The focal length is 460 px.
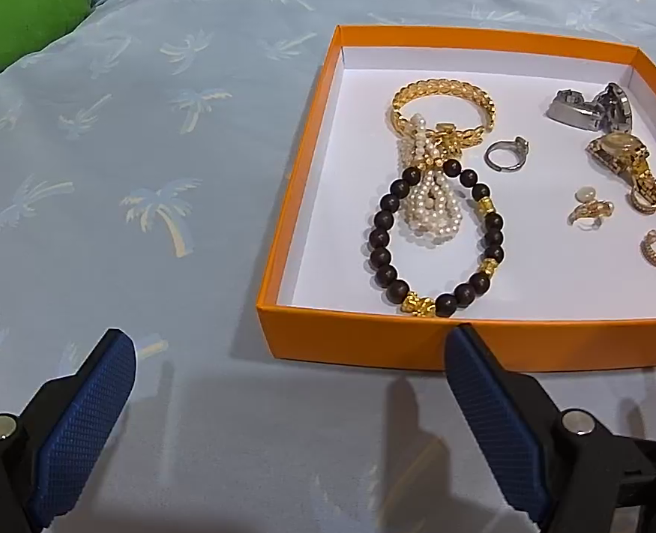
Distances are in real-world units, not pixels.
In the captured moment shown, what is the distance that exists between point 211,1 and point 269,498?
0.387m

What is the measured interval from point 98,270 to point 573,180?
8.80 inches

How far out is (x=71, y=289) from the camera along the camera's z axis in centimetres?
17.6

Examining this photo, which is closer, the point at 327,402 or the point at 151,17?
the point at 327,402

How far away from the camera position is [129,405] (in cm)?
14.3

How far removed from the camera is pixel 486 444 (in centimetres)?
9.0

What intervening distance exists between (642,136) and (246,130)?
231 millimetres

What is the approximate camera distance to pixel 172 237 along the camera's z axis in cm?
19.4

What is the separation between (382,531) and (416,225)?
0.116 meters

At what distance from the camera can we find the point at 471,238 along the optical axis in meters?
0.182

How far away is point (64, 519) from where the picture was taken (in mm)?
115

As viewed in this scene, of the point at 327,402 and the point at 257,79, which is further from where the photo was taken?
the point at 257,79

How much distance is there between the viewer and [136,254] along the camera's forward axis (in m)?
0.188

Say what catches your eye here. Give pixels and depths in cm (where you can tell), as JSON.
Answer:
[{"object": "gold watch", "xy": [636, 173], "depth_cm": 18.8}, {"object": "orange box", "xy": [510, 344], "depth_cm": 12.6}, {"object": "pearl strand", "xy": [428, 205]}, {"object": "dark bead bracelet", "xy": [382, 256]}, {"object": "silver watch", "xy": [591, 106], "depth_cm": 22.2}, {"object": "silver ring", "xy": [506, 153]}]

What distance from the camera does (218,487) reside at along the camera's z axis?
0.125 m

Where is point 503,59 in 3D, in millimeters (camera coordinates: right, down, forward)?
(113, -125, 253)

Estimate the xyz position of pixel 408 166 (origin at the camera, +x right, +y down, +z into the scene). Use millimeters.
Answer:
(38, -45, 206)

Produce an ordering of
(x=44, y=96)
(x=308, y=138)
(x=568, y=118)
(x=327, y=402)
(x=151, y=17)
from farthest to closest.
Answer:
(x=151, y=17)
(x=44, y=96)
(x=568, y=118)
(x=308, y=138)
(x=327, y=402)
